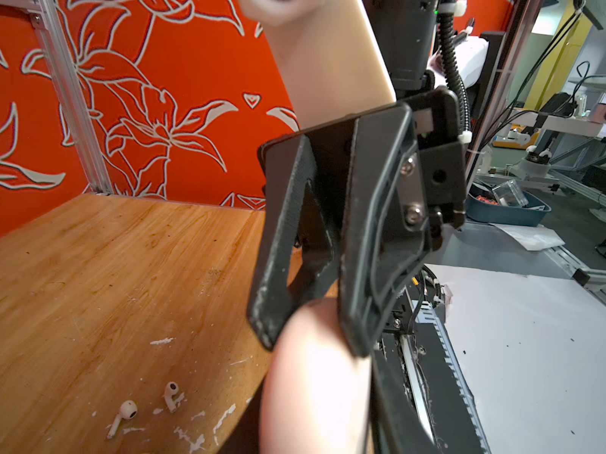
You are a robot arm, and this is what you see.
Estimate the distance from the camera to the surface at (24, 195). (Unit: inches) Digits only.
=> 24
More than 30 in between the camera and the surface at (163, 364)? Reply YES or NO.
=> NO
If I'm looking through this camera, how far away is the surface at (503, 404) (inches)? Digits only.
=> 13
